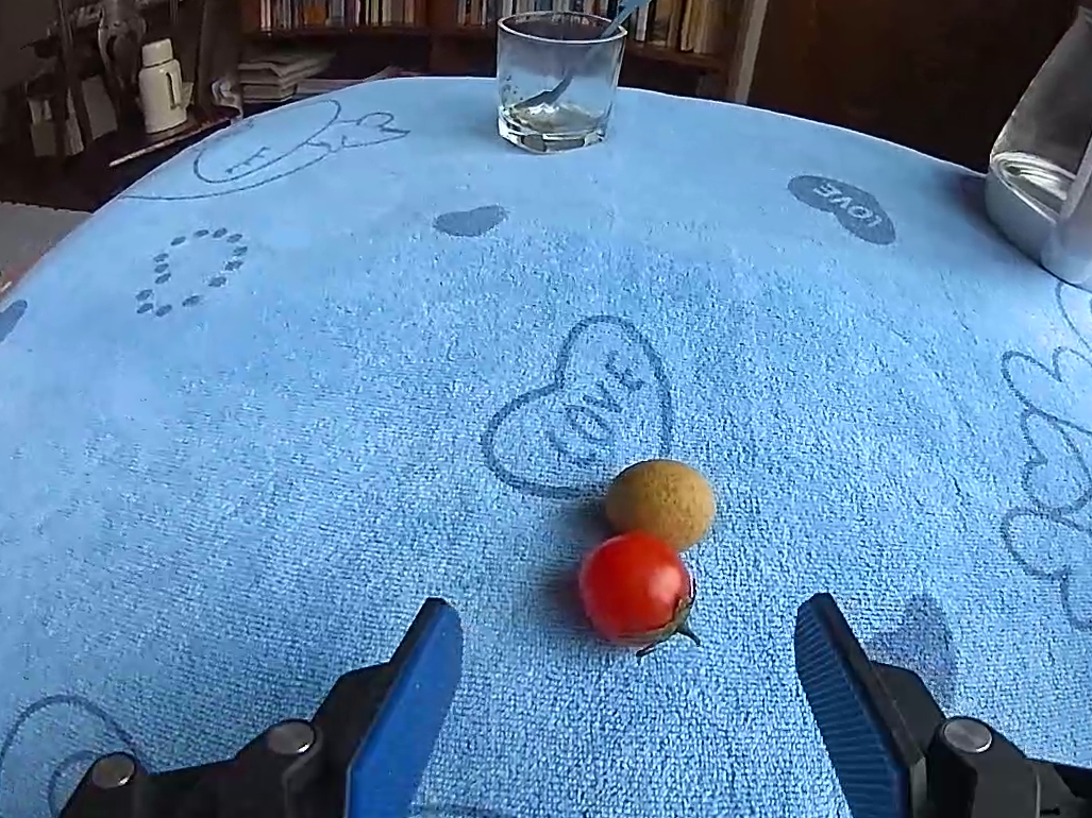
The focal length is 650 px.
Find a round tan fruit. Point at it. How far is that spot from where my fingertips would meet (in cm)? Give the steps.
Where the fingertips would meet: at (626, 608), depth: about 13.1 cm
Round tan fruit: at (659, 498), depth: about 16.8 cm
Ahead = object depth - fingertip depth = 16.8 - 13.1 = 3.7 cm
Right of the fingertips: about 0.9 cm
Down from the fingertips: about -1.9 cm
Straight-line distance = sqrt(ahead^2 + right^2 + down^2) = sqrt(3.7^2 + 0.9^2 + (-1.9)^2) = 4.3 cm
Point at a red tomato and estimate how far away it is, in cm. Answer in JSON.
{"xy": [635, 588], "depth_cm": 14.6}
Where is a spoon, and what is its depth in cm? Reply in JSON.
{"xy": [560, 83], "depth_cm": 33.3}
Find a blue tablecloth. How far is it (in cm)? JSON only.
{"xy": [318, 483], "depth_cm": 17.5}
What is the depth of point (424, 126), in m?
0.363
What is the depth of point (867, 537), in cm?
18.9
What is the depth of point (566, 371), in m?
0.221
